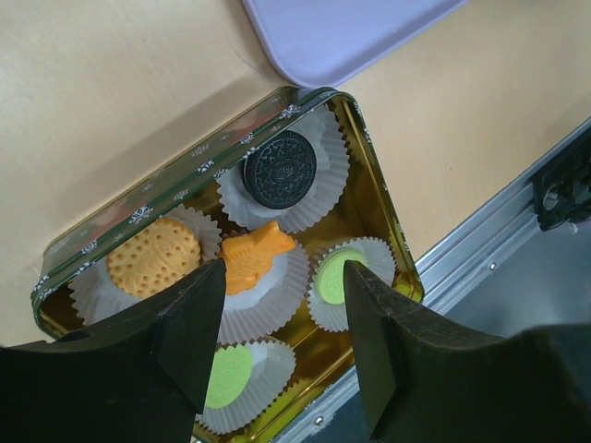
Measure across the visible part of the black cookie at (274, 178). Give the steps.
True size ≈ 4.5 cm
Endpoints: (252, 196), (312, 148)
Size in pixels = √((312 - 252)² + (196 - 148)²) = 77 px
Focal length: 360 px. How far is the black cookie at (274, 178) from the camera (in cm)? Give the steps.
Distance from the camera = focal length × true size / size in pixels = 360 × 4.5 / 77 = 21.0 cm
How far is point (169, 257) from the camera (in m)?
0.193
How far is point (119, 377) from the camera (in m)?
0.062
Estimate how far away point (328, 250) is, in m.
0.240
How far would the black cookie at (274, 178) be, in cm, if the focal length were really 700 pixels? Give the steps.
Distance from the camera = focal length × true size / size in pixels = 700 × 4.5 / 77 = 40.9 cm
